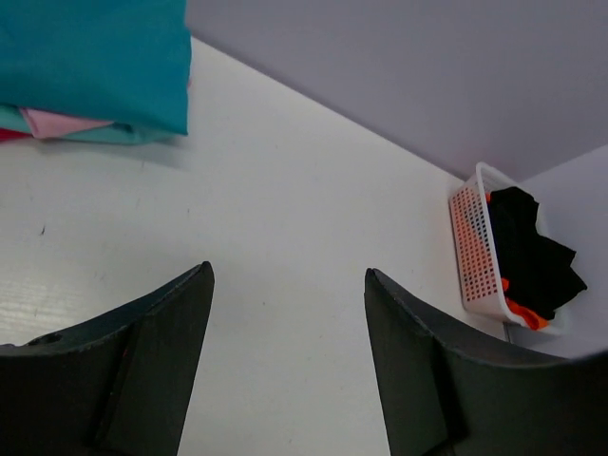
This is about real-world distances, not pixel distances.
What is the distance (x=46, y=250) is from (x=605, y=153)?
1.064 m

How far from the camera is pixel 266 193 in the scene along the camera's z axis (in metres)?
0.589

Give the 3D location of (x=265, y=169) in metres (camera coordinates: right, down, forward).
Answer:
(-0.060, -0.099, 0.604)

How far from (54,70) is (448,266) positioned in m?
0.741

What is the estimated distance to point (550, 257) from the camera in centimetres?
81.5

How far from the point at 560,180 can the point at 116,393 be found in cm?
106.5

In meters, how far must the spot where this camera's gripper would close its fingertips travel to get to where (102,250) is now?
0.361

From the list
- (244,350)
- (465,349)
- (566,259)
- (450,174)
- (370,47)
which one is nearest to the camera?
(465,349)

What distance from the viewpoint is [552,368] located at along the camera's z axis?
0.041 m

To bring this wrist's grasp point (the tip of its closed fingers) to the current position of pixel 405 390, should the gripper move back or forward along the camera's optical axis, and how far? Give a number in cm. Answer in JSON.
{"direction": "back", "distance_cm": 5.7}

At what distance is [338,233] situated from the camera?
645 millimetres

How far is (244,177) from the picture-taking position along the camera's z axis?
0.576 m

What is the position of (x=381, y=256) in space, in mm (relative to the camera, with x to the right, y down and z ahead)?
(145, 47, 685)

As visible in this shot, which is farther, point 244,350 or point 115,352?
point 244,350

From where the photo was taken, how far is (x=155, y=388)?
0.309 ft

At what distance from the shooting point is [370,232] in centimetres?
69.0

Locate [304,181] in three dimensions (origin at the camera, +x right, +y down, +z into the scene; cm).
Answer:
(0.3, -8.3, 64.1)

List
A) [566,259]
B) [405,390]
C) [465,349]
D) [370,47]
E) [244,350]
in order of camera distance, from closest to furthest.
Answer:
[465,349] < [405,390] < [244,350] < [370,47] < [566,259]

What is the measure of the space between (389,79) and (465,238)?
14.65 inches

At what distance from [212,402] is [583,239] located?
0.845 m

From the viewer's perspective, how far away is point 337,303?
59.2 cm

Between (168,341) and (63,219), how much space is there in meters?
0.396

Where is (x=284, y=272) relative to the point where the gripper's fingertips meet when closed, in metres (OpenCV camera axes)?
(-0.021, 0.045, 0.408)

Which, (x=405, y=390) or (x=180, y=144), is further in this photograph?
(x=180, y=144)

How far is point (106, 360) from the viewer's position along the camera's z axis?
0.071m

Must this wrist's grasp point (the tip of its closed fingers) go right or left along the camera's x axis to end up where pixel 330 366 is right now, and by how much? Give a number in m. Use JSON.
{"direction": "right", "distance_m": 0.046}

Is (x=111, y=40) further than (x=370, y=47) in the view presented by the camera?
No
